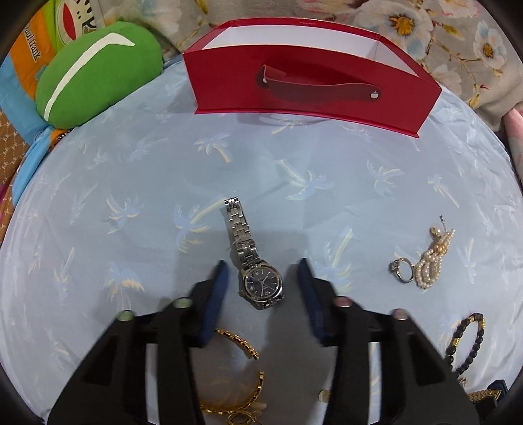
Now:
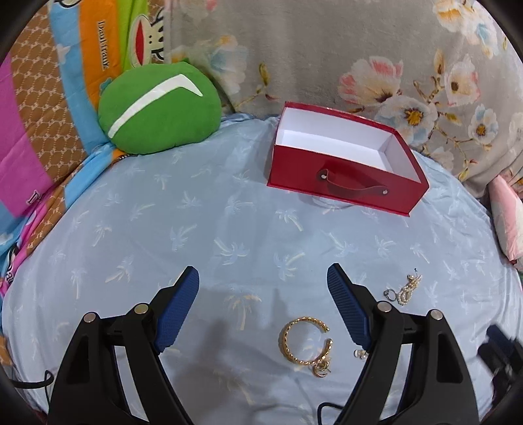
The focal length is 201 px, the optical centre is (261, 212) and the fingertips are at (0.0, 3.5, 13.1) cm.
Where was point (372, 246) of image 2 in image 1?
[363, 177]
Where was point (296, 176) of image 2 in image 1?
[230, 89]
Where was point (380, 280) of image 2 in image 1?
[382, 243]
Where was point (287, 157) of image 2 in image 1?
[206, 64]
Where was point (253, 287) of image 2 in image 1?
[136, 266]
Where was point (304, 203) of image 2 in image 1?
[245, 124]
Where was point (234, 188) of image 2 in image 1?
[152, 127]
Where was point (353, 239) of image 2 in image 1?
[327, 168]
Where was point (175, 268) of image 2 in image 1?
[67, 247]
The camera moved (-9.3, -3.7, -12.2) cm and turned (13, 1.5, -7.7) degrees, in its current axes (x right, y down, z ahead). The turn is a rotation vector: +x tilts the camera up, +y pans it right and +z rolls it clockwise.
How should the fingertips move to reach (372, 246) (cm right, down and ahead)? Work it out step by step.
Same point in image 1: (363, 177)
Lens distortion: too large to triangulate
Estimated depth ≈ 29.7 cm
Right of the camera ≈ 18.6 cm
Down from the camera ≈ 5.6 cm
Offset = (right, down, depth) − fingertips = (18.6, 5.6, 29.7) − (0.0, 3.5, 13.1) = (18.6, 2.1, 16.6) cm
Between the fingers? no
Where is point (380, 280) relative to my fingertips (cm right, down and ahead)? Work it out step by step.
Same point in image 1: (382, 243)
Lens distortion: too large to triangulate
Estimated depth ≈ 24.9 cm
Right of the camera ≈ 17.7 cm
Down from the camera ≈ 10.2 cm
Offset = (right, down, depth) − fingertips = (17.7, 10.2, 24.9) − (0.0, 3.5, 13.1) = (17.7, 6.7, 11.8) cm
Between the fingers? no
